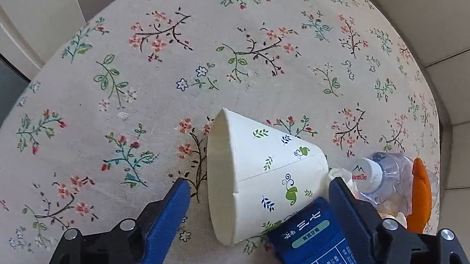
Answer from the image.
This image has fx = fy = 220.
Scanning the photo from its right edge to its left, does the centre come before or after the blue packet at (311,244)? after
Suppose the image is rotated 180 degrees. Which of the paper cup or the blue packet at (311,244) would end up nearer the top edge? the blue packet
